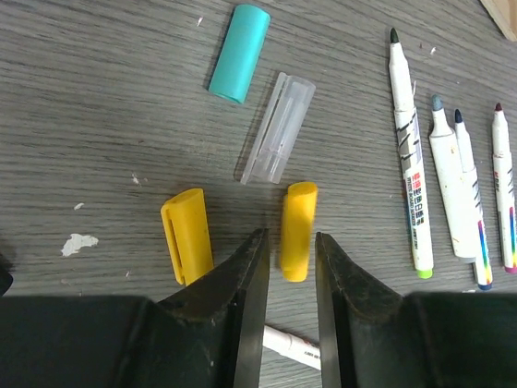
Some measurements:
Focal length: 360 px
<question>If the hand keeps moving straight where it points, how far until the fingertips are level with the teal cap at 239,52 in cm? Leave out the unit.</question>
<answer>2.9</answer>
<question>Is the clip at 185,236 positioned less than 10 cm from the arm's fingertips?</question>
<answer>yes</answer>
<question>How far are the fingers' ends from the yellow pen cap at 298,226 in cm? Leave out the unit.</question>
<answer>0.9</answer>
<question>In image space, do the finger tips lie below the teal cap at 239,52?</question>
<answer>yes</answer>
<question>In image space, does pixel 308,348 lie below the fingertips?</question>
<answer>yes</answer>
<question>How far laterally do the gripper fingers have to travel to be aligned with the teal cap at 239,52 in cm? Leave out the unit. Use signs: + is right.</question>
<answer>-1.6</answer>
